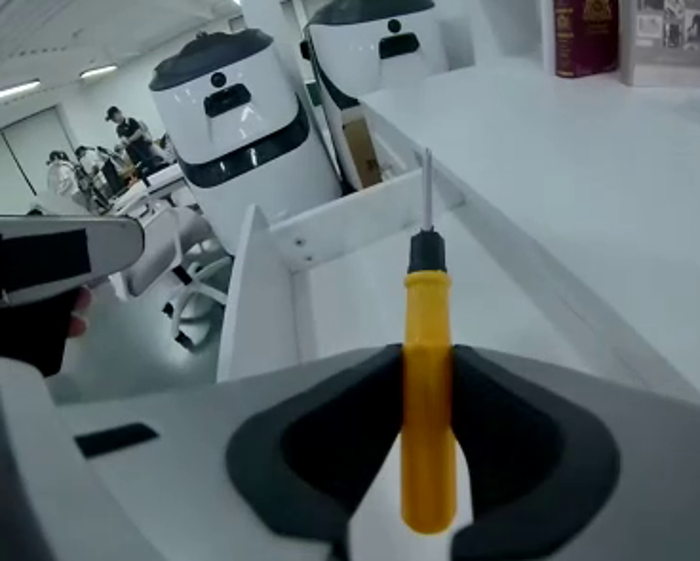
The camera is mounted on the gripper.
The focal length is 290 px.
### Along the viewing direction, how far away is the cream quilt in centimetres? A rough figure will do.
I don't see any cream quilt in this image.

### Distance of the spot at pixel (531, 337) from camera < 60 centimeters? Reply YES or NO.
YES.

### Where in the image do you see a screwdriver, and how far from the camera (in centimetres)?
(427, 345), 11 centimeters

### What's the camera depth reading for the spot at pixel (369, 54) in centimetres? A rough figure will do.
Seen from the camera, the spot at pixel (369, 54) lies at a depth of 87 centimeters.

